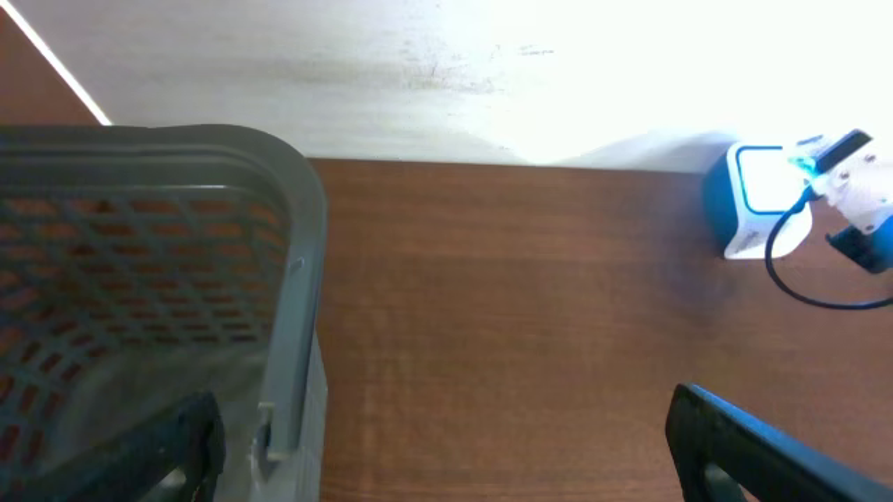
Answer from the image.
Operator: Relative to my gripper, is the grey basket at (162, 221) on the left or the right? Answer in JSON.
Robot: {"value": "left"}
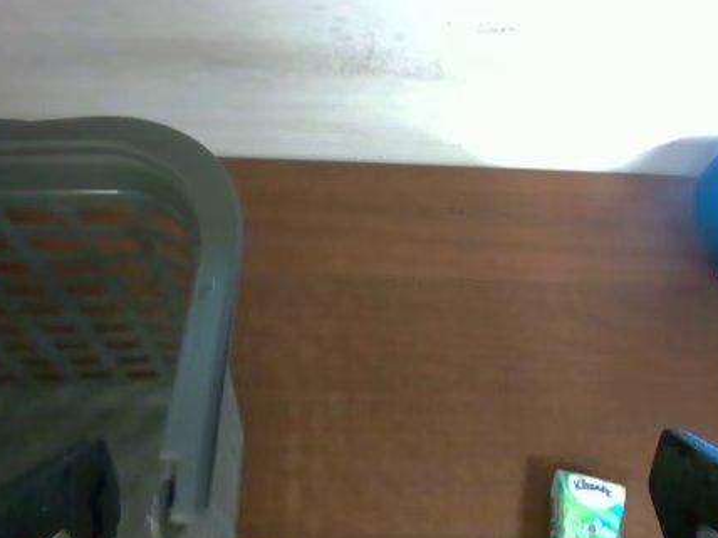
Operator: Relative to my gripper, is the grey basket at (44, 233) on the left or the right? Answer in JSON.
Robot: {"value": "left"}
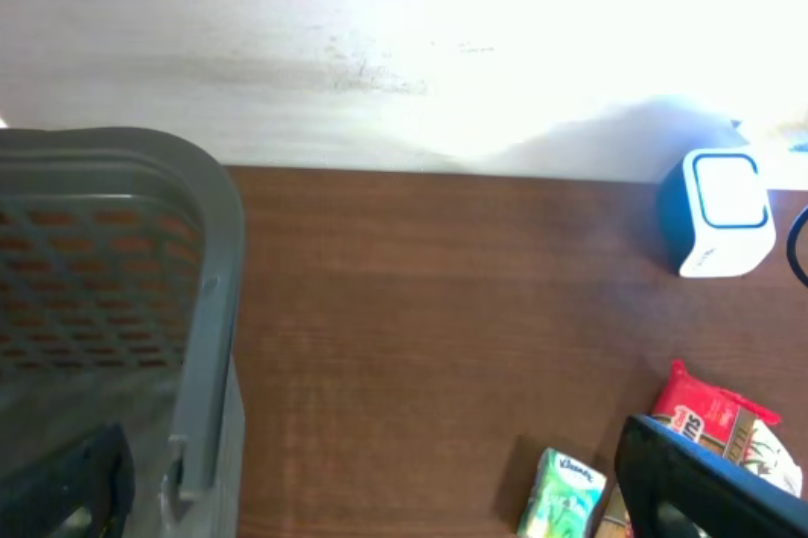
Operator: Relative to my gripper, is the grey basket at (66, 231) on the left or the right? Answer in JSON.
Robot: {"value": "left"}
